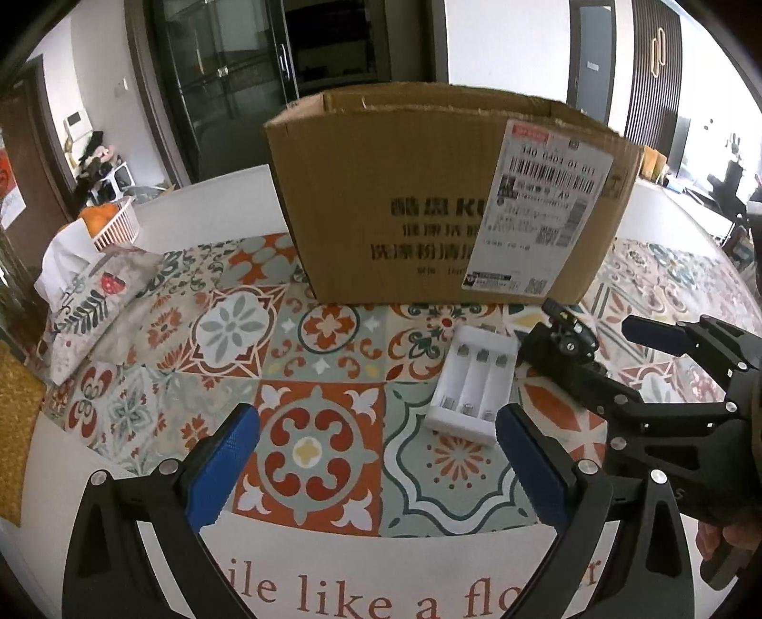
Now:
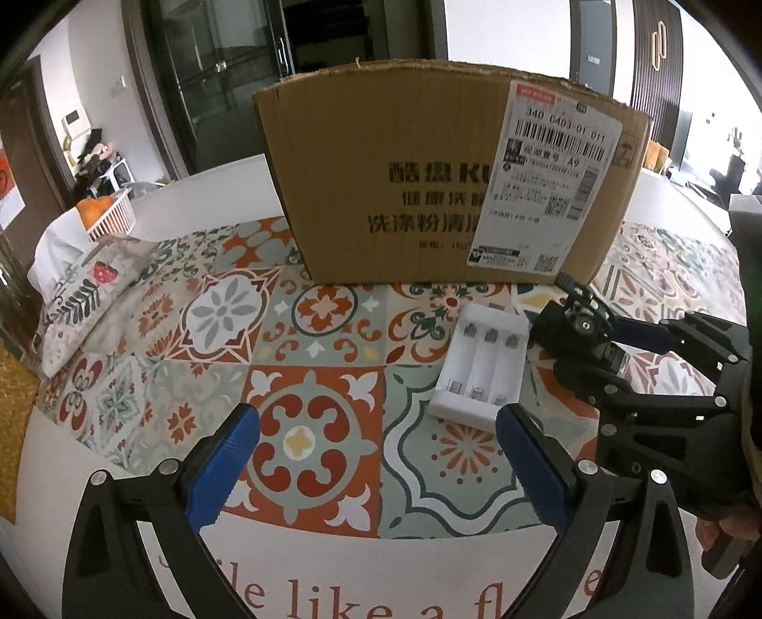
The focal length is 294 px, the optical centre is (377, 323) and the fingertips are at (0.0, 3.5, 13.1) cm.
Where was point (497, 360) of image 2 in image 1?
[487, 378]
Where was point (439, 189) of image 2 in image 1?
[437, 221]
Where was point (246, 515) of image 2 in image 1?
[259, 517]
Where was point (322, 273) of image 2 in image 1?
[327, 295]
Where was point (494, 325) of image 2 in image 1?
[485, 346]
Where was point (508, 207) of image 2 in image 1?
[501, 237]
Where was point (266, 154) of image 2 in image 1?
[274, 179]
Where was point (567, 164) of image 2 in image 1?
[557, 197]
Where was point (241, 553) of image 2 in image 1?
[254, 552]
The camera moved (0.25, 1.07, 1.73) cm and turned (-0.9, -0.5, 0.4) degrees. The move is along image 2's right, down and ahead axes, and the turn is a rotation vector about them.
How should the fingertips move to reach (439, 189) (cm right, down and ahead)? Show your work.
In image 1: (437, 221)
Lens distortion: too large to triangulate
Depth by eye: about 15.1 cm
Right of the camera: about 3.5 cm
Down from the camera: about -7.6 cm
From the fingertips = (right, down, depth) - fingertips = (3.5, -7.6, 15.1) - (0.0, 3.5, 13.1) = (3.5, -11.1, 2.0) cm
Between the fingers? no
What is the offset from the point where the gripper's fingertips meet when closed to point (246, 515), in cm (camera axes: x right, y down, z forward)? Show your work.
In image 1: (259, 517)
Lens distortion: too large to triangulate
Depth by eye: about 12.6 cm
Right of the camera: about -7.3 cm
Down from the camera: about 10.7 cm
From the fingertips = (right, down, depth) - fingertips = (-7.3, 10.7, 12.6) - (0.0, 3.5, 13.1) = (-7.3, 7.2, -0.5) cm
Between the fingers? no
